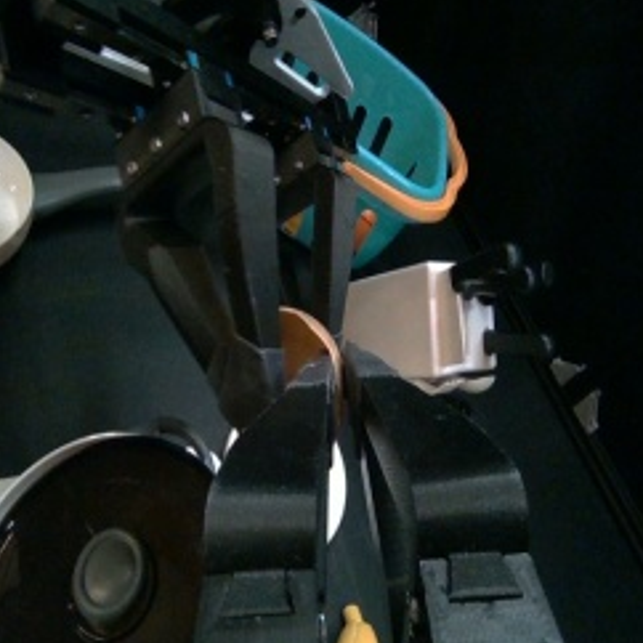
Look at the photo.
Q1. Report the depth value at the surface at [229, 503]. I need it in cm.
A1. 7.2

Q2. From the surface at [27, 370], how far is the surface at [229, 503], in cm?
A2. 30.4

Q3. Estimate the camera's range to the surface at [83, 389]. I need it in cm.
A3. 31.0

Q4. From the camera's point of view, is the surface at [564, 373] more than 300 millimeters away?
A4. yes

